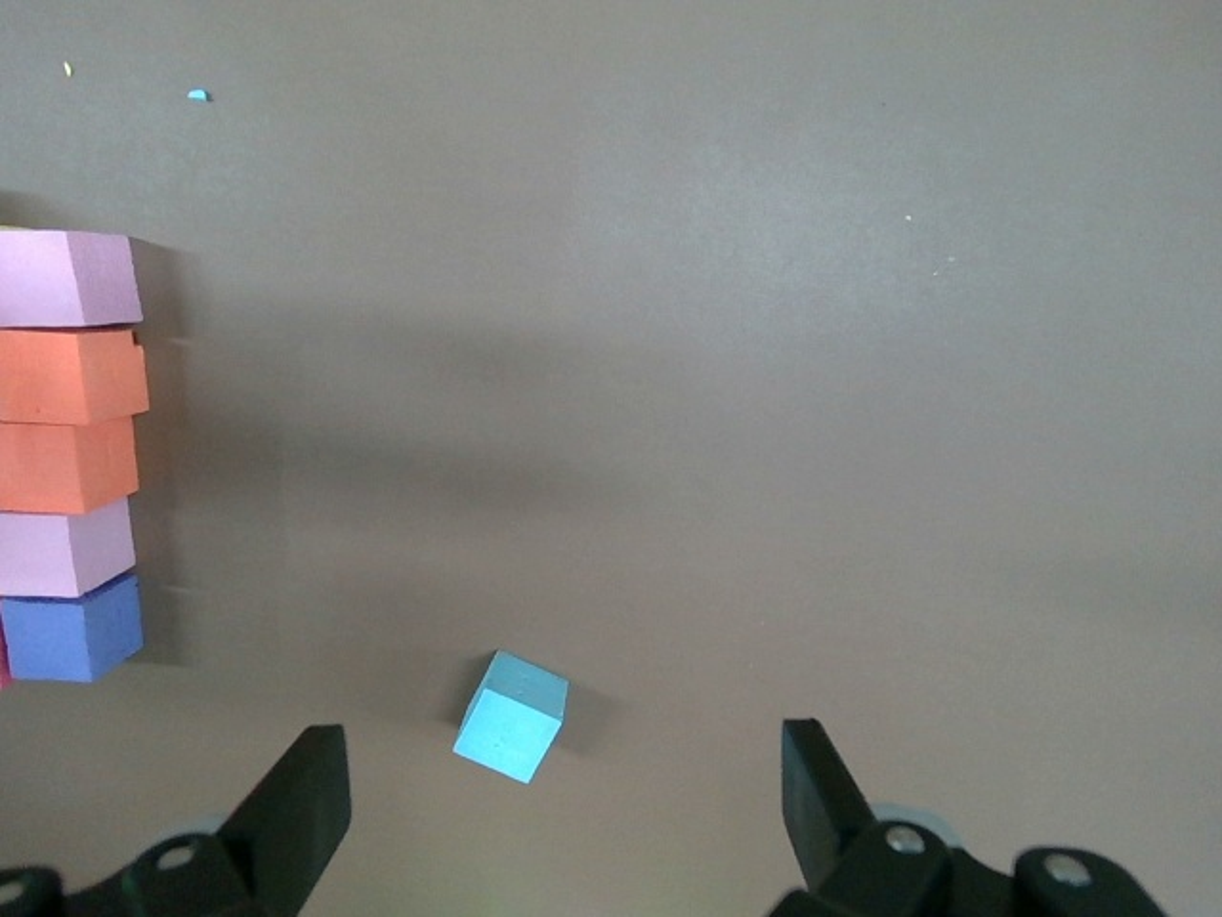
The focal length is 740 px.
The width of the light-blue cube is 7cm.
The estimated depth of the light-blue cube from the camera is 53cm.
